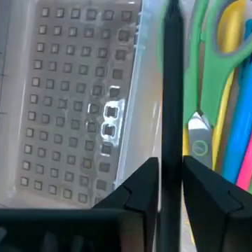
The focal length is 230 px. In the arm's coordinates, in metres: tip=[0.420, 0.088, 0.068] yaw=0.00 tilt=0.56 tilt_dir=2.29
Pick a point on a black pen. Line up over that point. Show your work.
Black pen: at (170, 105)
Spot straight below the gripper: (171, 168)
Error right in the image: about 0.003 m
Error up in the image: about 0.029 m
Image right, in the arm's axes = (cos(yaw), sin(yaw)) = (cos(0.00), sin(0.00)) = (1.000, 0.000)
Image up, in the arm's axes = (-sin(yaw), cos(yaw)) = (0.000, 1.000)
Move = error right * image right + error up * image up = 0.003 * (1.000, 0.000) + 0.029 * (0.000, 1.000) = (0.003, 0.029) m
Target = tip + move = (0.420, 0.088) + (0.003, 0.029) = (0.423, 0.117) m
Distance to move = sqrt(0.003^2 + 0.029^2) = 0.029 m
Lined up before the move (within 0.02 m)? 0.029 >= 0.02, so no
